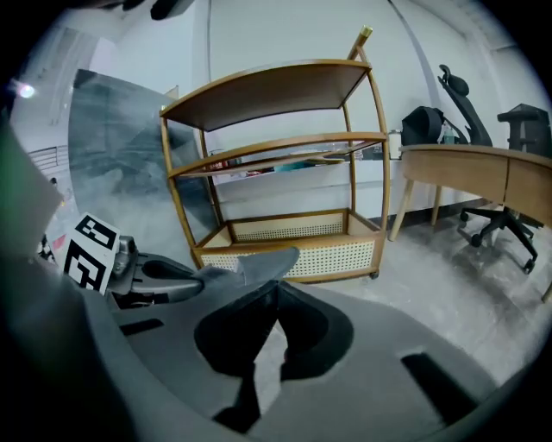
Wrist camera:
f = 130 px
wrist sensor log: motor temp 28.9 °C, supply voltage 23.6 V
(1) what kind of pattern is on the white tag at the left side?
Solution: black and white square fiducial markers
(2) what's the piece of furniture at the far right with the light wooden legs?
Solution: a wooden desk
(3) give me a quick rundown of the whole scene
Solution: Indoor room with white walls and a grey floor, seen through a fisheye lens with grey gripper parts in the foreground. A three-level wooden cart stands in the middle. On the right there's a desk and dark office seating.
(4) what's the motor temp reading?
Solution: The motor temp is 28.9 °C.
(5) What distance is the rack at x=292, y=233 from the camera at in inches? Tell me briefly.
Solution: The rack at x=292, y=233 sits about 26.1 in away.
